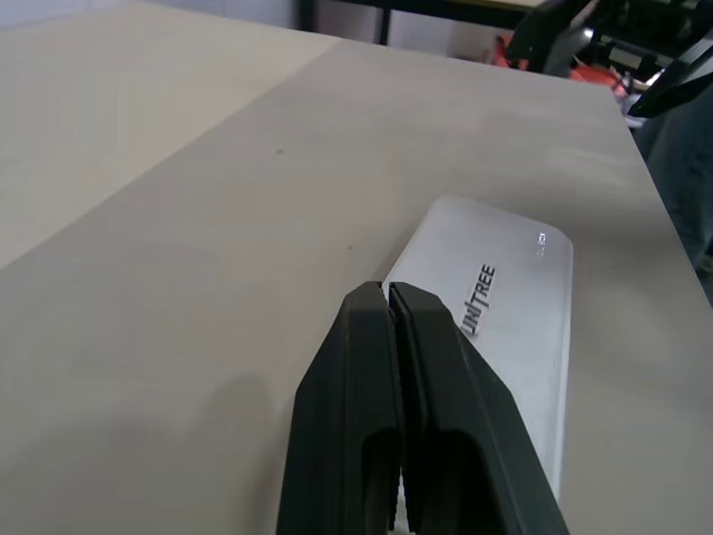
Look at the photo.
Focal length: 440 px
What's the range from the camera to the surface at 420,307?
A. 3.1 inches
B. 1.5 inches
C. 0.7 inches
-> A.
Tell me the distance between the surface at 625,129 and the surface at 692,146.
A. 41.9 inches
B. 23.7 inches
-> B.
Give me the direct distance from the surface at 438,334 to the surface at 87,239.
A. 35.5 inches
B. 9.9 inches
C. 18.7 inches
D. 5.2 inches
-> B.
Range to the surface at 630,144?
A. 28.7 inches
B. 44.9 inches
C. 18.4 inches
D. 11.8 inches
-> C.
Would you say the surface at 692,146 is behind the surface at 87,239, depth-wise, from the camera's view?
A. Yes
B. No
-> A.
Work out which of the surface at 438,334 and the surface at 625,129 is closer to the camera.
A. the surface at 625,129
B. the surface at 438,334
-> B.
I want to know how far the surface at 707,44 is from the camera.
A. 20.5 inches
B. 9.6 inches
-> B.
